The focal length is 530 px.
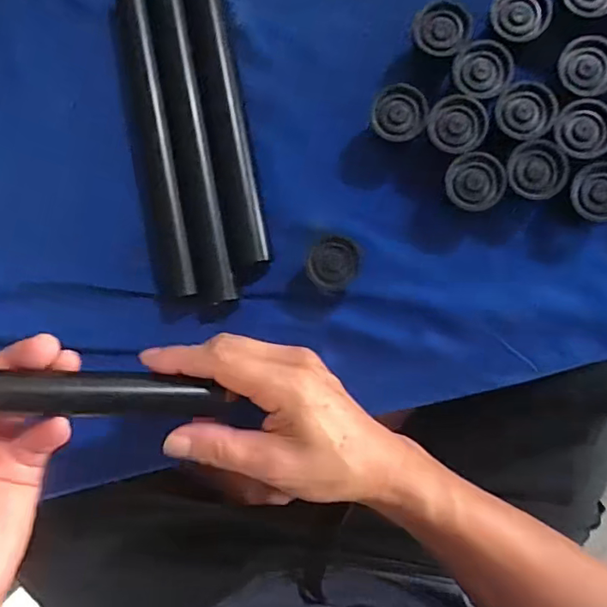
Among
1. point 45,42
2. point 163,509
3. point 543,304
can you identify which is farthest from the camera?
point 163,509

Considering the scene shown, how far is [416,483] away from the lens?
0.992ft

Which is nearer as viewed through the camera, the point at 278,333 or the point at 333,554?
the point at 278,333

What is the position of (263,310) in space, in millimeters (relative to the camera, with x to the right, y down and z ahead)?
(-27, 5, 357)

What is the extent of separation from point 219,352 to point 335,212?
0.133m

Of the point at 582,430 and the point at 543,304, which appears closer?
the point at 543,304

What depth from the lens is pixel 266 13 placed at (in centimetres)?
36.6

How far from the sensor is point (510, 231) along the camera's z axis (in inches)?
13.37

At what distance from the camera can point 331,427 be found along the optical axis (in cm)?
28.6

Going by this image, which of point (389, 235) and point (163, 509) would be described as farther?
point (163, 509)

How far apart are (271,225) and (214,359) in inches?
4.56

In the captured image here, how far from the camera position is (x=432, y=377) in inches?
13.36

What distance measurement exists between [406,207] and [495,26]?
118 millimetres

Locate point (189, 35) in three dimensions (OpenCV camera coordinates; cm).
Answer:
(-7.5, -17.8, 35.0)

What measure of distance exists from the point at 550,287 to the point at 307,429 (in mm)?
187

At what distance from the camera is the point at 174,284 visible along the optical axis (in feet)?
1.157

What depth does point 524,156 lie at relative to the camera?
1.029 feet

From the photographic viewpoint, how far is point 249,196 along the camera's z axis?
1.139 feet

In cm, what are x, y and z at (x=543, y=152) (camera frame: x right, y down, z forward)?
(14.2, -9.0, 31.2)

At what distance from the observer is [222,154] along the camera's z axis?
0.347 m

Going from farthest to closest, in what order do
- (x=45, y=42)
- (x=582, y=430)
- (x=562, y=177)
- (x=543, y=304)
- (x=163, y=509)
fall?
(x=163, y=509) > (x=582, y=430) > (x=45, y=42) > (x=543, y=304) > (x=562, y=177)

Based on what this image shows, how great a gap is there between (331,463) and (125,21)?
321 mm

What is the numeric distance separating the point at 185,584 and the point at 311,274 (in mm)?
316
